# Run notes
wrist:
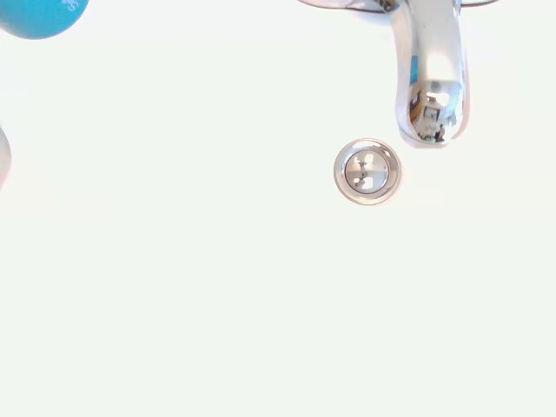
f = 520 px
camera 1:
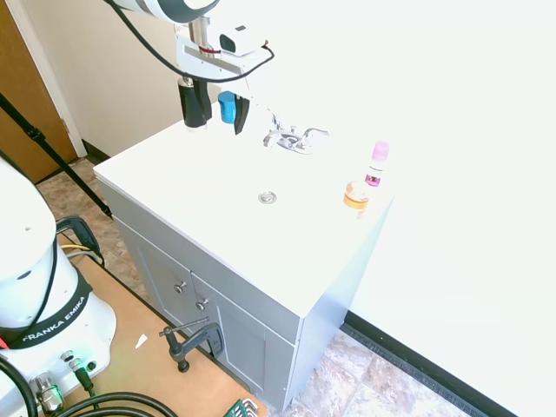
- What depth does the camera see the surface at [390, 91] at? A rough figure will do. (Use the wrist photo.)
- 45cm
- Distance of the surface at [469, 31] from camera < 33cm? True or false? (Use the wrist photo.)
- false
